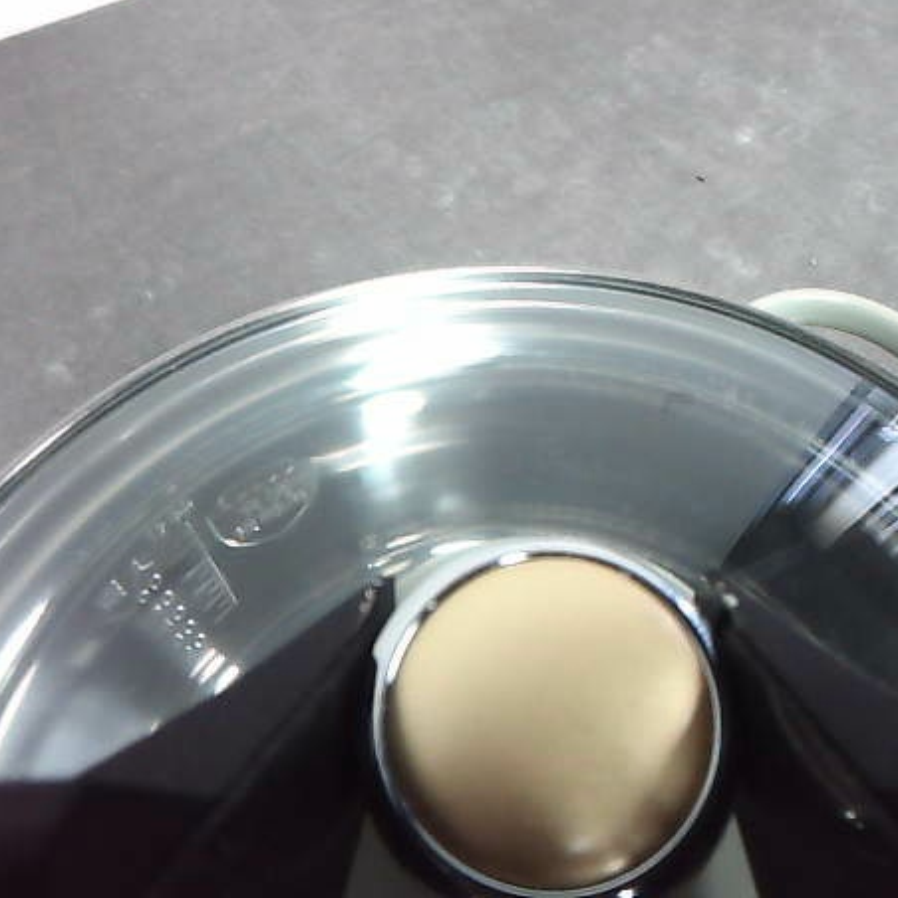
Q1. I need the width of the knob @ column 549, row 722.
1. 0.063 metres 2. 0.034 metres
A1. 2

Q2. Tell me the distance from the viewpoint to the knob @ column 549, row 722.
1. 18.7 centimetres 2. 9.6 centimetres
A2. 2

